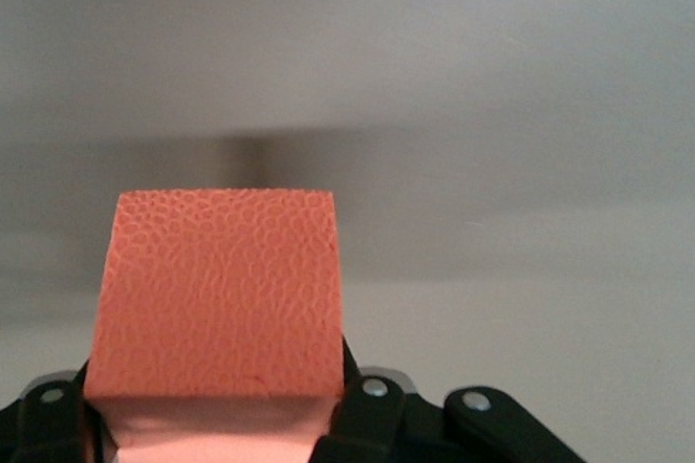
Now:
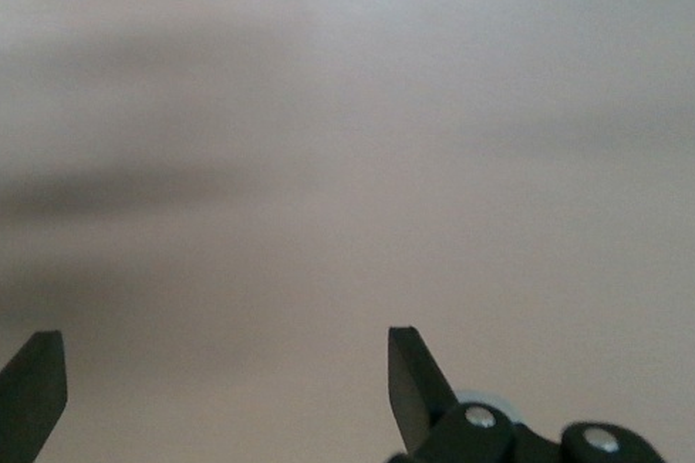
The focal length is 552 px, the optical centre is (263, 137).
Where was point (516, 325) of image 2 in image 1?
[692, 361]
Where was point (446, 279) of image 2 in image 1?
[588, 293]
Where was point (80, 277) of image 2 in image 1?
out of view
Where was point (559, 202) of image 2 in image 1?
out of view
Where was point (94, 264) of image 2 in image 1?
out of view
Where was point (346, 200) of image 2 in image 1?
[412, 156]
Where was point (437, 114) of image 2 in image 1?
out of view
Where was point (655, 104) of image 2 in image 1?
out of view
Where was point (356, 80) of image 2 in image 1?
out of view
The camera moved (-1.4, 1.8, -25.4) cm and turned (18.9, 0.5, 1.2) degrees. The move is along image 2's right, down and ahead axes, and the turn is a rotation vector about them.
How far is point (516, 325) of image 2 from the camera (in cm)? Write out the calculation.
In image 1: (692, 361)
Lens distortion: small
Corrected for the turn = (692, 361) rotated by (-18.9, -0.5, -1.2) degrees = (786, 601)
Shift in y = 601 - 325 = 276 px
Pixels from centre = 601 - 137 = 464 px
Depth = (focal length × move down - pixels from centre × move ahead) / shift = (552 × 1.8 - 464 × (-25.4)) / 276 = (993.6 - (-11785.6)) / 276 = 12779.2 / 276 = 46.3 cm
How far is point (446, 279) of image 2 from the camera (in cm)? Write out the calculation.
In image 1: (588, 293)
Lens distortion: small
Corrected for the turn = (588, 293) rotated by (-18.9, -0.5, -1.2) degrees = (641, 509)
Shift in y = 509 - 279 = 230 px
Pixels from centre = 509 - 137 = 372 px
Depth = (focal length × move down - pixels from centre × move ahead) / shift = (552 × 1.8 - 372 × (-25.4)) / 230 = (993.6 - (-9448.8)) / 230 = 10442.4 / 230 = 45.4 cm
